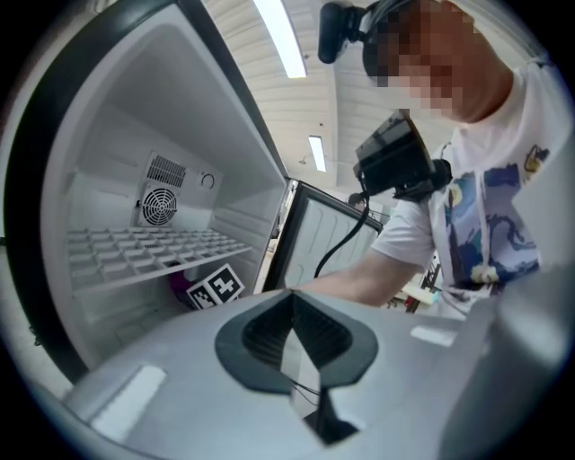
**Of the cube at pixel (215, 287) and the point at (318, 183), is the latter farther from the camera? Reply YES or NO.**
YES

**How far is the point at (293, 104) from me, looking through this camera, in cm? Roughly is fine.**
162 centimeters

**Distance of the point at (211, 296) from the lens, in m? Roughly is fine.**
0.20 meters

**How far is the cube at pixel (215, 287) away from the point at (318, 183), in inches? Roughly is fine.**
158 inches

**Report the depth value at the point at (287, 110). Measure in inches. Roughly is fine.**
69 inches

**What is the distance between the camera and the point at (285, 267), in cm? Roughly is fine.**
34 centimeters

